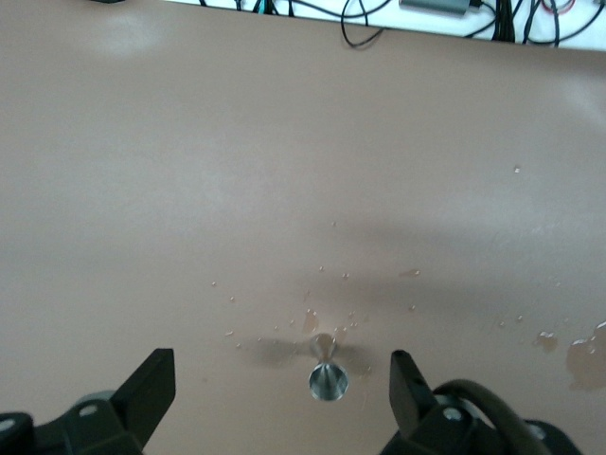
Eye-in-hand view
range to the surface at x=483, y=266	21.6 inches
camera-to-surface at x=471, y=339 distance	21.9 inches
the surface at x=486, y=182 camera distance	21.3 inches
